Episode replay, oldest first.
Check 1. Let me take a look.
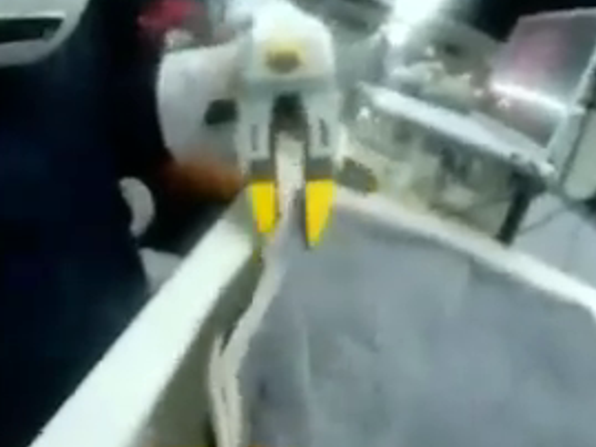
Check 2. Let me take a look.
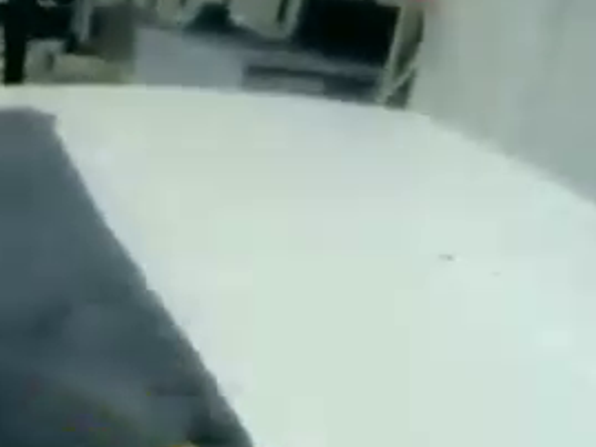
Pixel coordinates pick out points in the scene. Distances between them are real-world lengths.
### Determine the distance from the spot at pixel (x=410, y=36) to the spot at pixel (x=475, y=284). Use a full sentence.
Between the spot at pixel (x=410, y=36) and the spot at pixel (x=475, y=284), the distance is 2532mm.

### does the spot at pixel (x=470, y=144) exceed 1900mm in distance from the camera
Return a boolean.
false

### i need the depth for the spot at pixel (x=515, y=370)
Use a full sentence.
The estimated depth of the spot at pixel (x=515, y=370) from the camera is 212mm.

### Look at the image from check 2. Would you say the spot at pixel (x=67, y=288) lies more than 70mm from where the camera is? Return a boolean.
true

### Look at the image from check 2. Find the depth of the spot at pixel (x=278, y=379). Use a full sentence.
The distance between the lens and the spot at pixel (x=278, y=379) is 167mm.

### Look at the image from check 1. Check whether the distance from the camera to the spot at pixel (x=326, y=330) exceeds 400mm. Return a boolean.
false

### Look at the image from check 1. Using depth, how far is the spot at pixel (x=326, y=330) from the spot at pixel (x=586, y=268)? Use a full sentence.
The direct distance between the spot at pixel (x=326, y=330) and the spot at pixel (x=586, y=268) works out to 2211mm.

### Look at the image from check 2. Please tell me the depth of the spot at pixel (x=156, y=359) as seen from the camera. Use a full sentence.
The z-distance from the camera to the spot at pixel (x=156, y=359) is 137mm.

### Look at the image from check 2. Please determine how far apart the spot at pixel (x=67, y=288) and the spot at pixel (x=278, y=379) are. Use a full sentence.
A string stretched from the spot at pixel (x=67, y=288) to the spot at pixel (x=278, y=379) would measure 85mm.

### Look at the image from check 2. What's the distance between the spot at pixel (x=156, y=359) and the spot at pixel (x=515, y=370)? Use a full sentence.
Between the spot at pixel (x=156, y=359) and the spot at pixel (x=515, y=370), the distance is 175mm.

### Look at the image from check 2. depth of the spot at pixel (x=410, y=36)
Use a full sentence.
The estimated depth of the spot at pixel (x=410, y=36) from the camera is 2501mm.

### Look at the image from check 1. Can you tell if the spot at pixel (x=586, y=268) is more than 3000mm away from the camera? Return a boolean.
false

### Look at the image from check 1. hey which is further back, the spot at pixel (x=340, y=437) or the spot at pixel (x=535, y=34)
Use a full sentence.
Comparing the spot at pixel (x=340, y=437) with the spot at pixel (x=535, y=34), the object at greater depth is the spot at pixel (x=535, y=34).

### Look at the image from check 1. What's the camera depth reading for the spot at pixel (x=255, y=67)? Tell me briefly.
The spot at pixel (x=255, y=67) is at a depth of 353mm.

